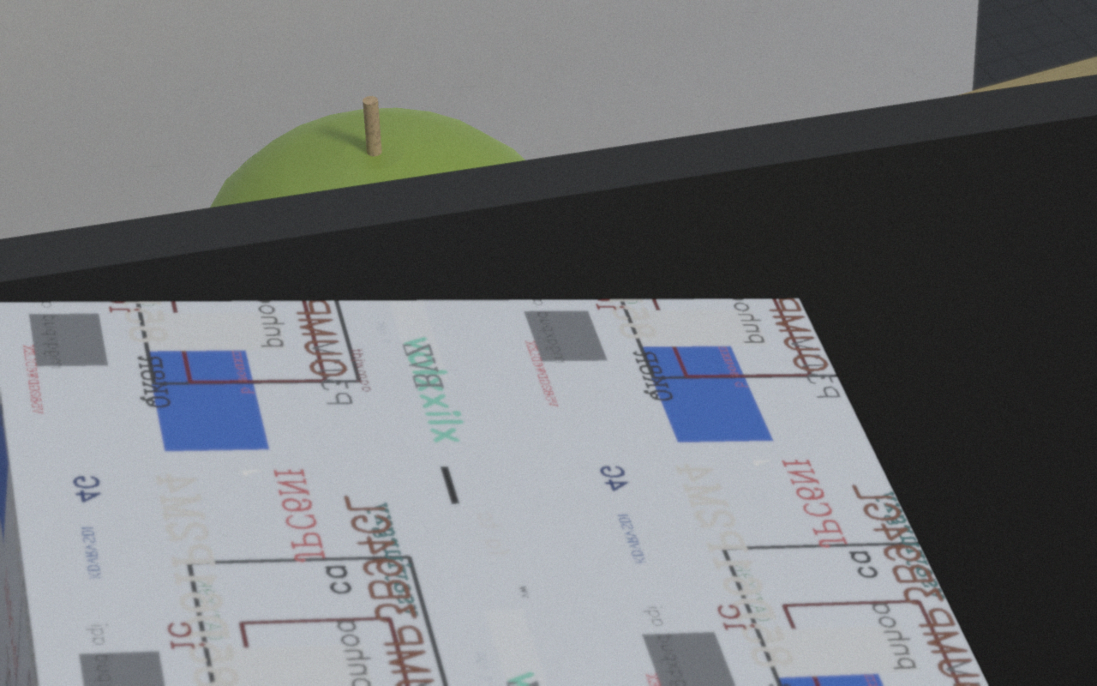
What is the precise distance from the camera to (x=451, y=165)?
50.4cm

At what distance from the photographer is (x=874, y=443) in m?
0.43

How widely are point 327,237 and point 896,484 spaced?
9.8 centimetres

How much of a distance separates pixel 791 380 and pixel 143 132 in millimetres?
326

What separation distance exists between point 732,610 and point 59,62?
1.148 ft

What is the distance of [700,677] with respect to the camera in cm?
29.7

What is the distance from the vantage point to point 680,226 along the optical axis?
1.324ft

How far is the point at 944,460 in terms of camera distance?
439mm

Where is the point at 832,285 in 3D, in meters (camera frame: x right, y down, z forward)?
(0.038, -0.008, 0.415)

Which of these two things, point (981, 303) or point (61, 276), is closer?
point (61, 276)

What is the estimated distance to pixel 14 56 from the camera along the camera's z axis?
62.0cm

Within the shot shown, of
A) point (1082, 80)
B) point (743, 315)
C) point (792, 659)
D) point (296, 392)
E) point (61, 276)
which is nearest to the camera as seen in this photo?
point (792, 659)

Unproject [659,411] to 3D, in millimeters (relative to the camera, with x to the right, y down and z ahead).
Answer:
(12, 7, 332)

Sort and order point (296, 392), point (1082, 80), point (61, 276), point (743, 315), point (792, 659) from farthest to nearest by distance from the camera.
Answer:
1. point (1082, 80)
2. point (61, 276)
3. point (743, 315)
4. point (296, 392)
5. point (792, 659)

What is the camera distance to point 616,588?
1.004ft

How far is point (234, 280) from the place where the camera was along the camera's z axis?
393 millimetres

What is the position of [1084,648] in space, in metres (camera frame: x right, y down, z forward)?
(0.082, 0.047, 0.469)

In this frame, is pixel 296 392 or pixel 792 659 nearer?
pixel 792 659

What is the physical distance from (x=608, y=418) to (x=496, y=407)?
12 mm

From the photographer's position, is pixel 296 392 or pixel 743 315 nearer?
pixel 296 392

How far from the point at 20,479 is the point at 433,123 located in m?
0.22

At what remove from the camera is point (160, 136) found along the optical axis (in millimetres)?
645
